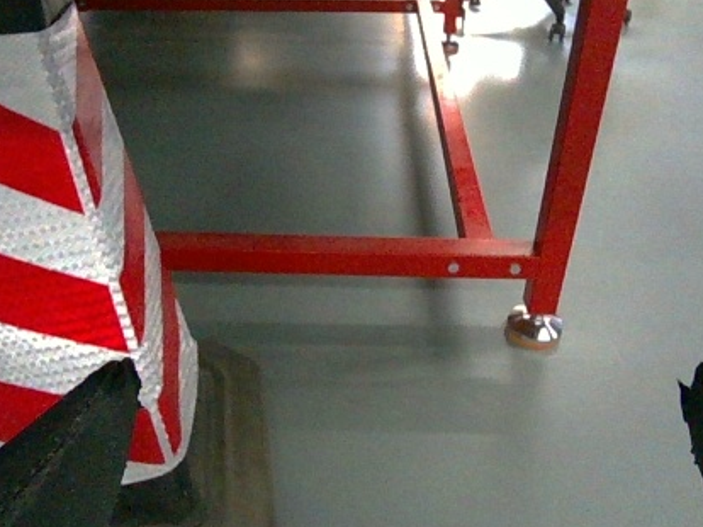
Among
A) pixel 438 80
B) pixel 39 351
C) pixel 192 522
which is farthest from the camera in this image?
pixel 438 80

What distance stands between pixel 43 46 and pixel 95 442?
18.17 inches

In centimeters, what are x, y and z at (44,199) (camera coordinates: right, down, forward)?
(-23.5, -4.9, 51.6)

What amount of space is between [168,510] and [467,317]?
52.3cm

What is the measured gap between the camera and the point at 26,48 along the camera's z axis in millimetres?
465

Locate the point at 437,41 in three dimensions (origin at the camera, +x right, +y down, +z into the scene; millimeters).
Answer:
(219, -567, 1706)

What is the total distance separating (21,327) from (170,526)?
0.261 m

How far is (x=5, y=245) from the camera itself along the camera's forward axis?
1.727ft

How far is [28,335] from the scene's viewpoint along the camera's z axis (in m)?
0.565

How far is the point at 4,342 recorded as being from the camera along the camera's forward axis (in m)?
0.564

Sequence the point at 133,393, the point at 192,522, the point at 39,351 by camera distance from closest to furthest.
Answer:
the point at 133,393 → the point at 39,351 → the point at 192,522

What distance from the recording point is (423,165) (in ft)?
4.723

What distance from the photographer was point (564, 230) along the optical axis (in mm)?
867

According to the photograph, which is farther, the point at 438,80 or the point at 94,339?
the point at 438,80

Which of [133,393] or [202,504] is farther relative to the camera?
[202,504]

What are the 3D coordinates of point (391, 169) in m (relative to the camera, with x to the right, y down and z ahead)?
(0.084, -0.201, 1.433)

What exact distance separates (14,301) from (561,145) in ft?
1.978

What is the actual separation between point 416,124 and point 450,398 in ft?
2.949

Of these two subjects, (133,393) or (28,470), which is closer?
(28,470)

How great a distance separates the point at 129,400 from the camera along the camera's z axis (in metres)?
0.099

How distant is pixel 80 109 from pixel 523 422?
630 millimetres

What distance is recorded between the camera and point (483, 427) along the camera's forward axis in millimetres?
854

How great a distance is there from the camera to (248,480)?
2.458ft
